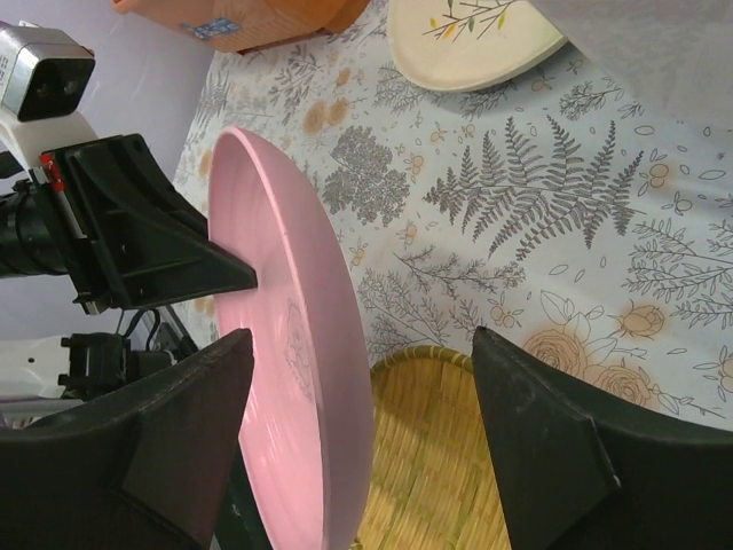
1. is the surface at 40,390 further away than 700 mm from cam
no
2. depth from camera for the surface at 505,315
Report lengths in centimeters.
29.9 cm
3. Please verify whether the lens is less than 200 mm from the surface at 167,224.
no
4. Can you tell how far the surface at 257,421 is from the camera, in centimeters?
25.8 cm
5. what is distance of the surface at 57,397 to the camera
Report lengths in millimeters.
516 mm
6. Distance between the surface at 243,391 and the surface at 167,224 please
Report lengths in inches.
6.5 in
